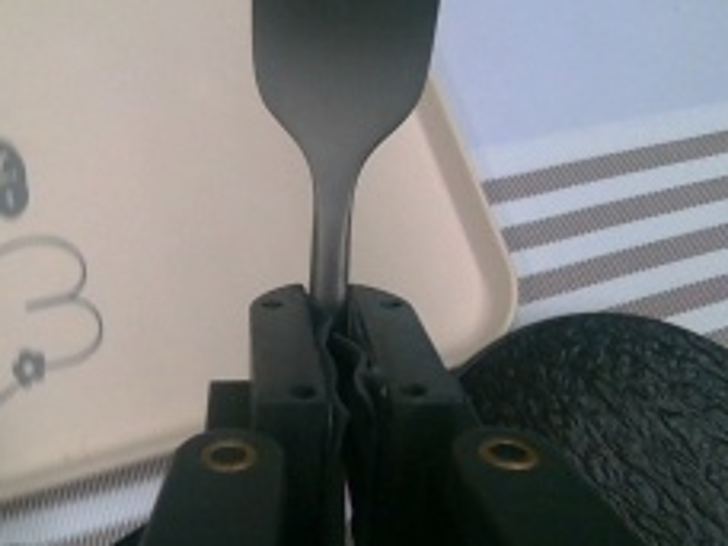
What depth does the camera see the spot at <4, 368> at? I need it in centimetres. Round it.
22
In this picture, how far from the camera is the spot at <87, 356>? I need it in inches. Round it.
9
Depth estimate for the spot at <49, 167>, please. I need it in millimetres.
250
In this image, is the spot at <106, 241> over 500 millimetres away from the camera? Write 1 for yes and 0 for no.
0
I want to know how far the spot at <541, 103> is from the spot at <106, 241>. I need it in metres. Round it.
0.21
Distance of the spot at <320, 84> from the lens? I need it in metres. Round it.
0.09
